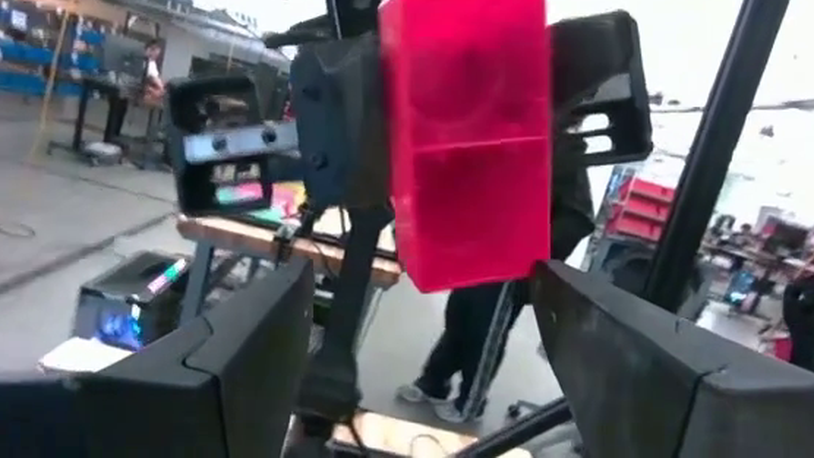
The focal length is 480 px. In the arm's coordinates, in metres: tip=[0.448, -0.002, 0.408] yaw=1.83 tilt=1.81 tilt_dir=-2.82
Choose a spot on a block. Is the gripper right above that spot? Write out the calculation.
Block: pixel (472, 138)
Where the gripper would land: (430, 281)
Gap right in the image ≈ 0.000 m
Gap up in the image ≈ -0.005 m, ignoring height (the point only appears above the landing spot because of the viewpoint)
Image right, in the arm's axes = (cos(yaw), sin(yaw)) = (cos(1.83), sin(1.83)) = (-0.256, 0.967)
Image up, in the arm's axes = (-sin(yaw), cos(yaw)) = (-0.967, -0.256)
Move = gap right * image right + gap up * image up = 0.000 * (-0.256, 0.967) + (-0.005) * (-0.967, -0.256) = (0.005, 0.001) m
Goal = tip + move = (0.448, -0.002) + (0.005, 0.001) = (0.453, -0.001) m
Distance to move = sqrt(0.005^2 + 0.001^2) = 0.005 m
Lined up (within 0.02 m)? 0.005 < 0.02, so yes
